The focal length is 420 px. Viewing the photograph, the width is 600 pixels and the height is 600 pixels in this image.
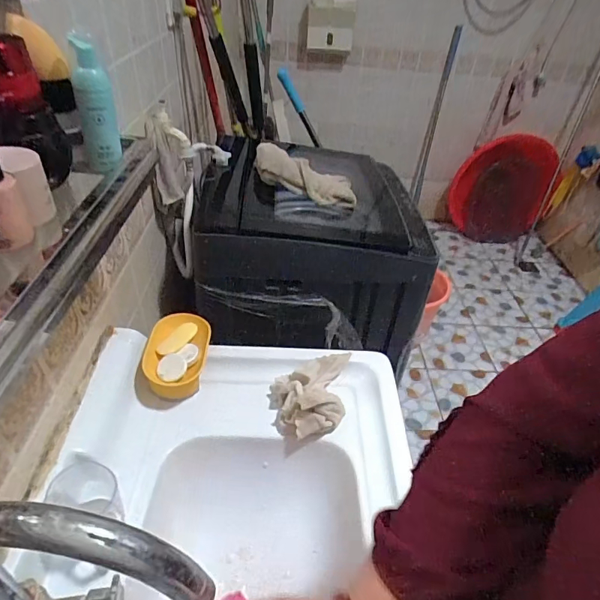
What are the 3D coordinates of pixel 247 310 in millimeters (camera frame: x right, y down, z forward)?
(-116, 23, 943)

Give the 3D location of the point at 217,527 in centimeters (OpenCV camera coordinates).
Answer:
(-12.1, 33.4, 61.9)

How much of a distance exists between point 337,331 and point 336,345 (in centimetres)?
3.8

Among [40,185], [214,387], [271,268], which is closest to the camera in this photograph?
[40,185]

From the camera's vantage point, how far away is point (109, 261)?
708 mm

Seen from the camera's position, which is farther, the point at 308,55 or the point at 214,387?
the point at 308,55

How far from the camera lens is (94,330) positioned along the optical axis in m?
0.658

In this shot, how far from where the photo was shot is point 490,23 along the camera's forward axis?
6.646 feet

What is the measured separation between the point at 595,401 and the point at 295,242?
2.046 feet

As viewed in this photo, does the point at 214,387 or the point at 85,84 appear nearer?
the point at 85,84

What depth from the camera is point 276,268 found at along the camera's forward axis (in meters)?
0.887

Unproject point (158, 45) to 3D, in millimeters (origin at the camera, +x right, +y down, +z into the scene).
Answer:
(-346, -624, 1035)

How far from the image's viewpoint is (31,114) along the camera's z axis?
1.246ft

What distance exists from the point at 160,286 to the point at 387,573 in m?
0.789

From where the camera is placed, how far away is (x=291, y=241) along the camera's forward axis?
843mm

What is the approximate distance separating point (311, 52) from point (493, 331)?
1.911 m

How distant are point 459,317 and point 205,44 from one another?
169.5cm

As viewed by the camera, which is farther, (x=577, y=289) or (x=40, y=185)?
(x=577, y=289)

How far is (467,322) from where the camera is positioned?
219.7 cm

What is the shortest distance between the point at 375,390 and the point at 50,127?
57.1 cm

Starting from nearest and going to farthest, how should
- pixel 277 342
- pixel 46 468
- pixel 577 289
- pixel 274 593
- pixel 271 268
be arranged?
pixel 46 468, pixel 274 593, pixel 271 268, pixel 277 342, pixel 577 289

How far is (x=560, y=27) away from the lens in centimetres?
223.5

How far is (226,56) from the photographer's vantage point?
48.38 inches
